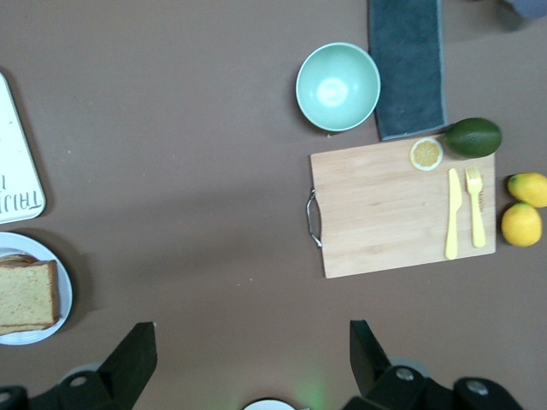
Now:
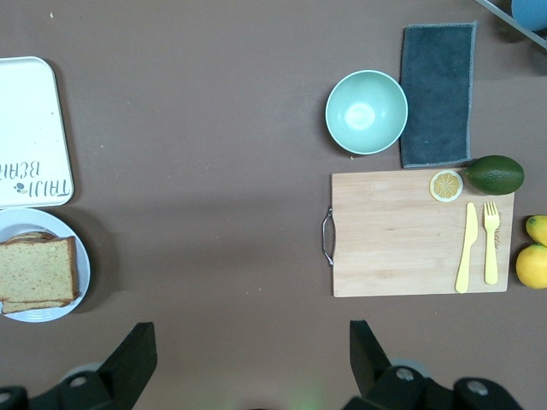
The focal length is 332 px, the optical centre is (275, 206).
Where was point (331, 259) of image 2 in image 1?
[319, 241]
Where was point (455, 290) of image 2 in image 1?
[445, 258]
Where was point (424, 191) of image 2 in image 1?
[405, 162]
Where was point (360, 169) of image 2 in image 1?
[338, 147]
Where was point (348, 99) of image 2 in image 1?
[318, 76]
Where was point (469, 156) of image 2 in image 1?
[446, 122]
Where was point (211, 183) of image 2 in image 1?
[188, 177]
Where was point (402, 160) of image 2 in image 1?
[379, 132]
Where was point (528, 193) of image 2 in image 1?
[507, 152]
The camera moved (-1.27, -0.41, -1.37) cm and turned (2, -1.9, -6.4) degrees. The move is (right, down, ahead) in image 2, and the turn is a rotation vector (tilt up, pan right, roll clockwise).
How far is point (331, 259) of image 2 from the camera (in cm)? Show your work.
Same point in image 1: (319, 241)
Lens distortion: small
Corrected for the turn = (319, 241) rotated by (-2, 1.9, 6.4) degrees = (326, 258)
Disparity in x = 326 − 331 = -5 px, too small to triangulate
Depth by eye ≈ 62.7 cm
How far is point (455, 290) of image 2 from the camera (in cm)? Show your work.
Same point in image 1: (445, 258)
Lens distortion: small
Corrected for the turn = (445, 258) rotated by (-2, 1.9, 6.4) degrees = (453, 291)
Disparity in x = 453 − 455 = -2 px, too small to triangulate
Depth by eye ≈ 62.5 cm
